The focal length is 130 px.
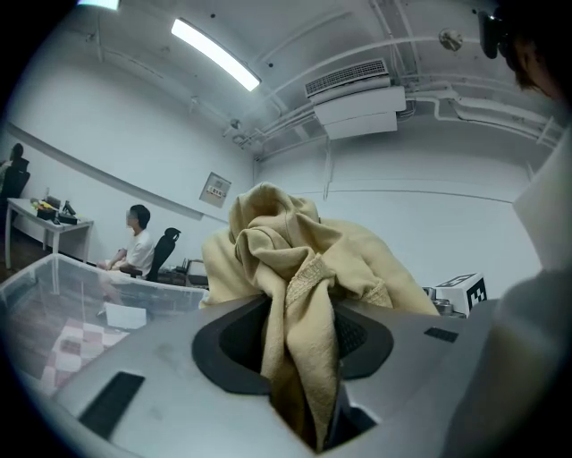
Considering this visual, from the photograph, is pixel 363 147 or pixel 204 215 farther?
pixel 204 215

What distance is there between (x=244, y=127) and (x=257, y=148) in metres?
0.536

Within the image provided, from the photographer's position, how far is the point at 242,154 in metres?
2.543

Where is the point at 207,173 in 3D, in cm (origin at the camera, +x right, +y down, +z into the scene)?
(-145.4, -100.5, 211.4)

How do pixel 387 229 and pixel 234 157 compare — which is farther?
pixel 234 157

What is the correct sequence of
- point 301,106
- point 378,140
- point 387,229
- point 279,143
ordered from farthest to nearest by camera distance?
point 279,143, point 301,106, point 378,140, point 387,229

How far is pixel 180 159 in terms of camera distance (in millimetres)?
1730

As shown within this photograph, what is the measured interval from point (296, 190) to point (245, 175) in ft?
4.468

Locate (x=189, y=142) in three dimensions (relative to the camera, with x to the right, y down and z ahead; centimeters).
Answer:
(-167.8, -146.7, 176.0)

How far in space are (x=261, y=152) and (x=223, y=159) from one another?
2.606ft

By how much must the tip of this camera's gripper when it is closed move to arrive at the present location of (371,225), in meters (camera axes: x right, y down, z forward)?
(0.811, -0.086, 1.120)

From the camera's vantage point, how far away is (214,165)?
85.65 inches

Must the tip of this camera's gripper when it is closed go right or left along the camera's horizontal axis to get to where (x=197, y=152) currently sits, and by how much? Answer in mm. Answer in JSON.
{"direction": "left", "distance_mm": 1596}

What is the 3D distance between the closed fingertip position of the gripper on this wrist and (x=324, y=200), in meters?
1.642

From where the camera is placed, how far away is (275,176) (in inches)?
94.50

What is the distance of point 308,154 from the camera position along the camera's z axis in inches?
80.40

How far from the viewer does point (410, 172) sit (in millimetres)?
1083

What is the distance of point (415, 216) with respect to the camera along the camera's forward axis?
986 millimetres

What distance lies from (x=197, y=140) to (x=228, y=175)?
2.792 feet

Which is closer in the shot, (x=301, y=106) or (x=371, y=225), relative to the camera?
(x=371, y=225)

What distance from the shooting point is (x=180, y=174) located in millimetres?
1786

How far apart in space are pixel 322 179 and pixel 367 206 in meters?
0.729

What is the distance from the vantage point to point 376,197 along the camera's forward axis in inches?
49.68

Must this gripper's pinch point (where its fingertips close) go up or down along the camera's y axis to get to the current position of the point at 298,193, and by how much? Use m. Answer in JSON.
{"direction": "up", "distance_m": 0.571}

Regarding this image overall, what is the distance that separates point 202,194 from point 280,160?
1574 millimetres

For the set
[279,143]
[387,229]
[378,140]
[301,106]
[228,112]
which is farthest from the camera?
[279,143]

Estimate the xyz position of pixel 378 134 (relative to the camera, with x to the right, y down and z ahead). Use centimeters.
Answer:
(119.7, -126.8, 140.1)
